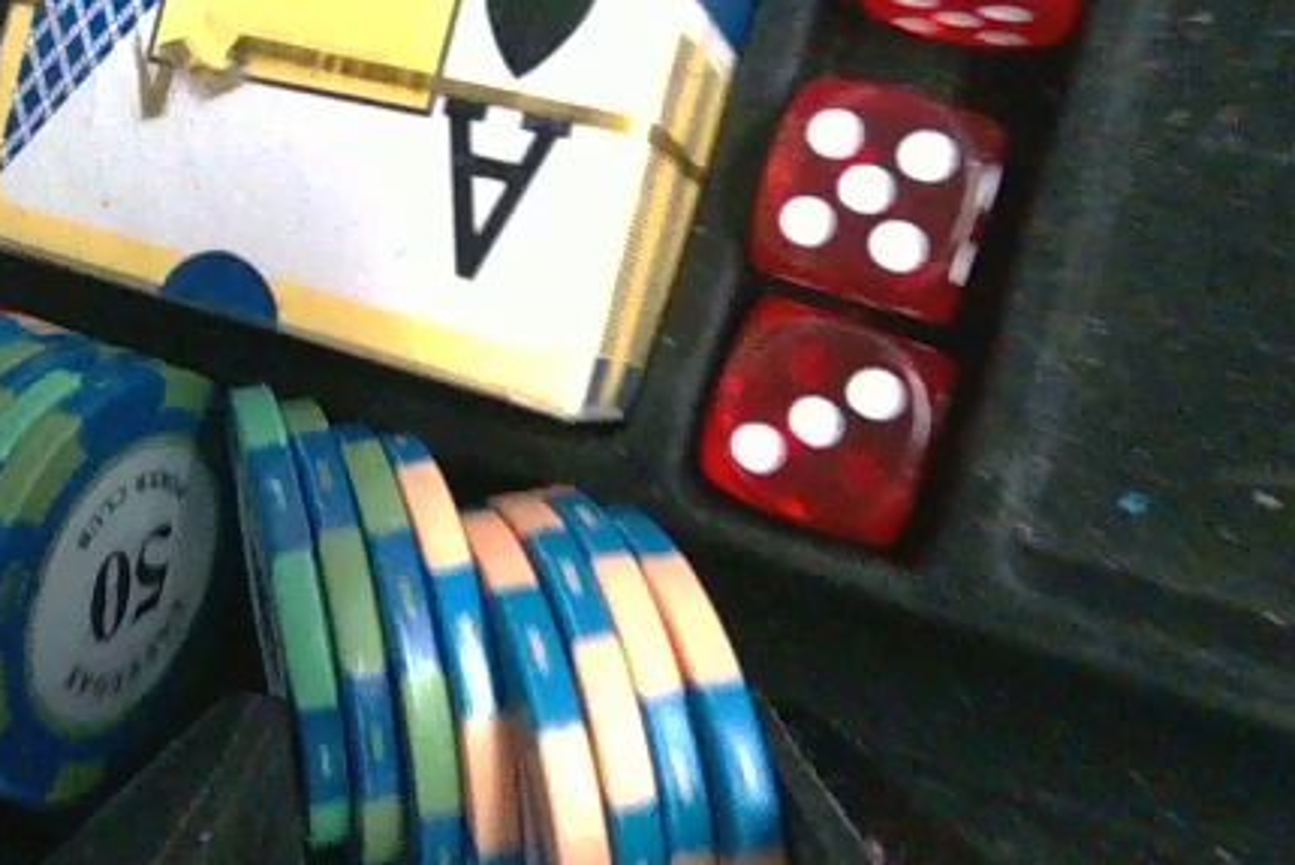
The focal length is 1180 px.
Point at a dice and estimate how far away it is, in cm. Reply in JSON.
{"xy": [826, 411], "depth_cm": 9.1}
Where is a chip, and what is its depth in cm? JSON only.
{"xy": [278, 544], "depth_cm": 7.9}
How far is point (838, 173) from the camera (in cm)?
9.2
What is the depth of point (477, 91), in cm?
9.1
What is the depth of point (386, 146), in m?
0.094
